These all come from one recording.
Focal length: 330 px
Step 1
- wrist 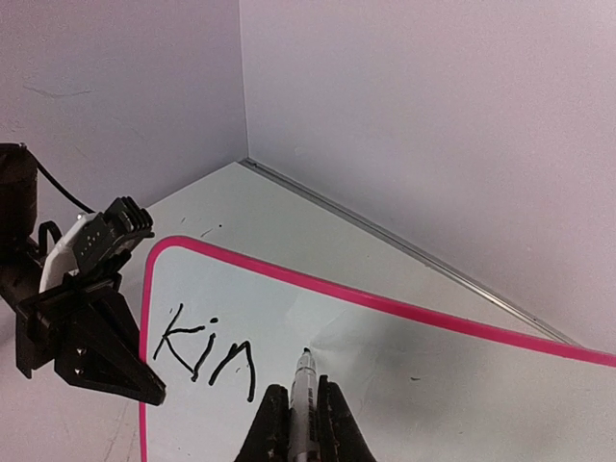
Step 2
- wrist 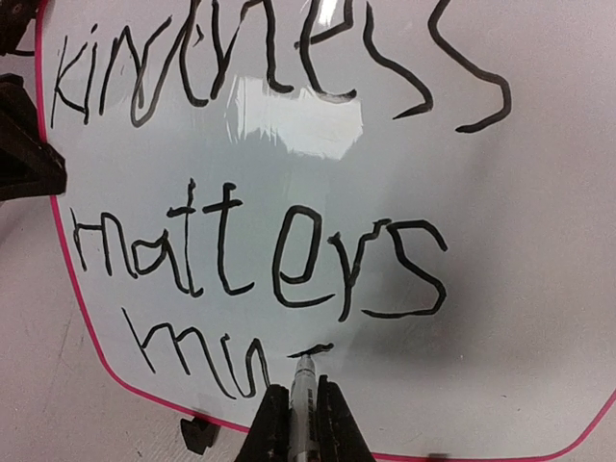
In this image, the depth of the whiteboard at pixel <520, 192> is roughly 0.102 m.
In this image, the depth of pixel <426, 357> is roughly 0.138 m.
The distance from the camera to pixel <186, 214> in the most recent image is 0.142 m.
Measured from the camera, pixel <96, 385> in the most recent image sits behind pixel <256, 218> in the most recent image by 0.107 m.
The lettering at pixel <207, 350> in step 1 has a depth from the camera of 0.180 m.
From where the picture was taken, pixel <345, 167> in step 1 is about 0.590 m away.
